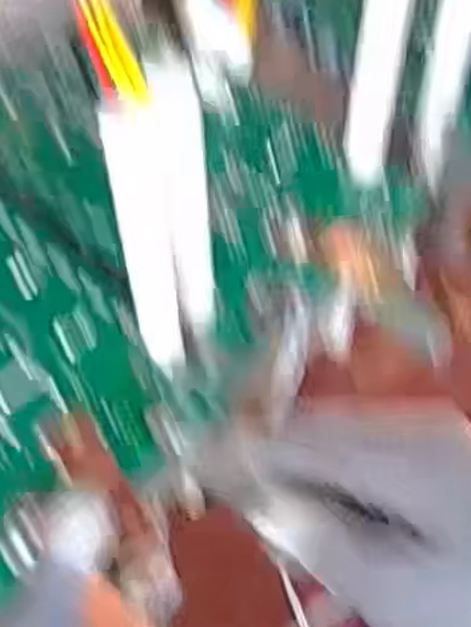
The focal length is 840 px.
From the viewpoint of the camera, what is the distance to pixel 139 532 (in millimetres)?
309

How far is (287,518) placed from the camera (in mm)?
272

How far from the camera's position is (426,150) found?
0.477 metres

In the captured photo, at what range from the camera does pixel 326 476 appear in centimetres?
26.3

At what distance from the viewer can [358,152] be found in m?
0.416

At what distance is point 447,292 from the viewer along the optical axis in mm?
542

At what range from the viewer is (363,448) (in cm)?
26.5

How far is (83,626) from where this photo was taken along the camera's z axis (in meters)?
0.295

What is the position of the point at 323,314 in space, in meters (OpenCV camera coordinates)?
(0.057, 0.002, 0.545)

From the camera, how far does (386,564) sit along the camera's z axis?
253 millimetres
